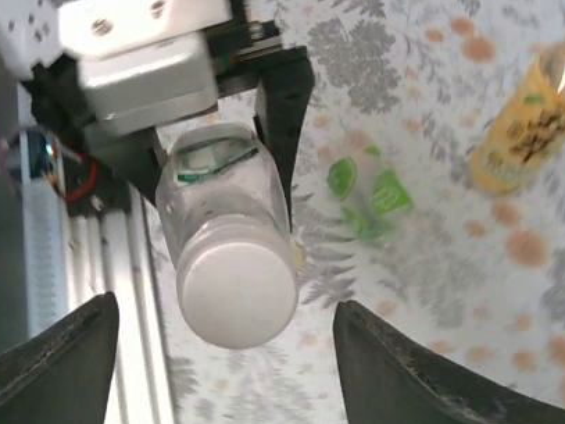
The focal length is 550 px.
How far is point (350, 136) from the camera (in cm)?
62.3
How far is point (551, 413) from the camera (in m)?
0.074
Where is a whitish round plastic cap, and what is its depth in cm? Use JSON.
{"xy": [236, 275], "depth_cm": 17.1}
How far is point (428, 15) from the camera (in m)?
0.688
